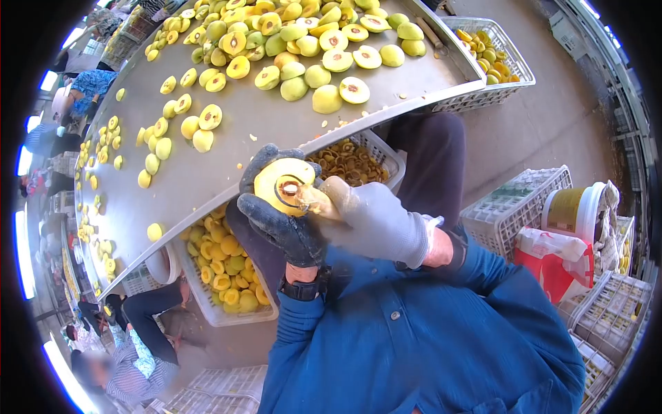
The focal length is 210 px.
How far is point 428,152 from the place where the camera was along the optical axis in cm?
36.0

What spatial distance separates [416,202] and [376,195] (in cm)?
22.4

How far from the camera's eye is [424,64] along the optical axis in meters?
0.39

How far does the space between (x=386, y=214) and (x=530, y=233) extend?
576 mm

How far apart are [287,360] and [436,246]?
25.4 cm

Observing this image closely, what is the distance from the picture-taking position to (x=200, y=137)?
1.394 ft

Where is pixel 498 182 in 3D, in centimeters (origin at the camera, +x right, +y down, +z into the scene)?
(73.6, -14.5, 78.5)

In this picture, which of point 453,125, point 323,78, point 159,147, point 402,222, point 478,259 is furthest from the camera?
point 159,147

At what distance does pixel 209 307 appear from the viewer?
673 millimetres

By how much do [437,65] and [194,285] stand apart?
3.516 feet

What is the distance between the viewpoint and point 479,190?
0.81 meters

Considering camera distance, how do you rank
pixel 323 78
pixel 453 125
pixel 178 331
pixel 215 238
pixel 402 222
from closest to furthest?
pixel 402 222
pixel 453 125
pixel 323 78
pixel 215 238
pixel 178 331

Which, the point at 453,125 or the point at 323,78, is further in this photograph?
the point at 323,78

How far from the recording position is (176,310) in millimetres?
928

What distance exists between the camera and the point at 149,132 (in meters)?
0.45

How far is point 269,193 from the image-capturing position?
200 mm

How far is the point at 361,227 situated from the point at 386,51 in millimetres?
417

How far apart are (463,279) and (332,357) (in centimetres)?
19.4

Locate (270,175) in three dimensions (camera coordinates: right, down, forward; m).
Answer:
(-0.069, -0.038, 0.199)

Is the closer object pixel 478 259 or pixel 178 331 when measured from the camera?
pixel 478 259

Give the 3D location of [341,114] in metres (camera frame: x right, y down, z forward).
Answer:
(0.001, -0.213, 0.419)

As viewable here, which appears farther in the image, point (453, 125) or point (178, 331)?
point (178, 331)

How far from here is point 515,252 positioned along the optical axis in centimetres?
50.4
